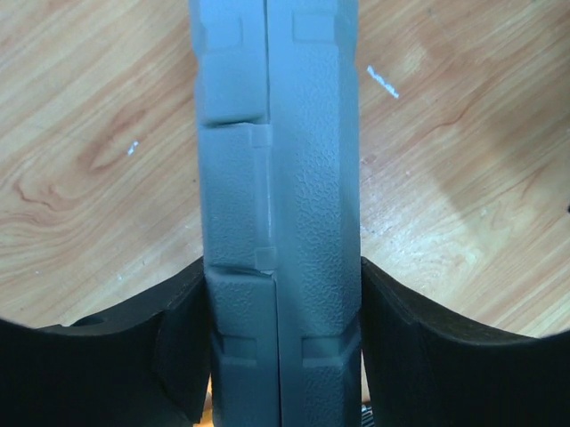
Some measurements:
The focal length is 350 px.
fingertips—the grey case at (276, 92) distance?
7.5 cm, roughly.
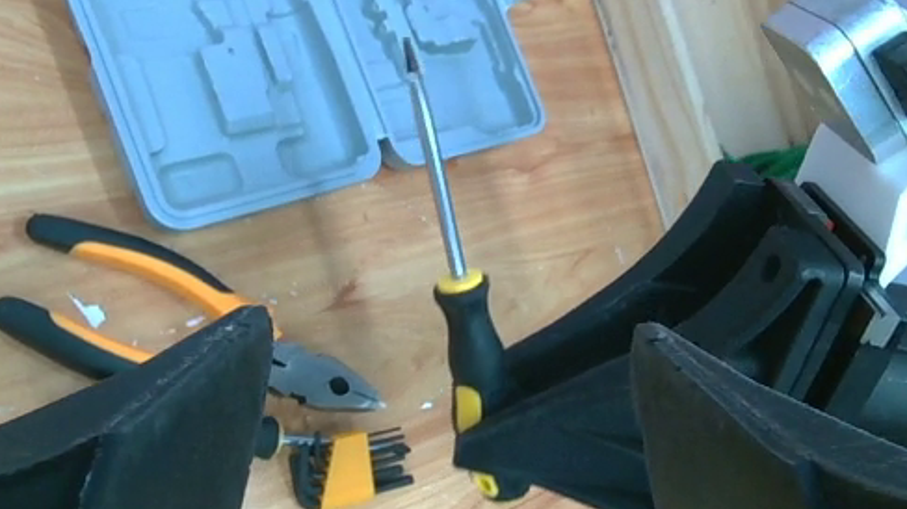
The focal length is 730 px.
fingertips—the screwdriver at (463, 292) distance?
7.3 cm, roughly.
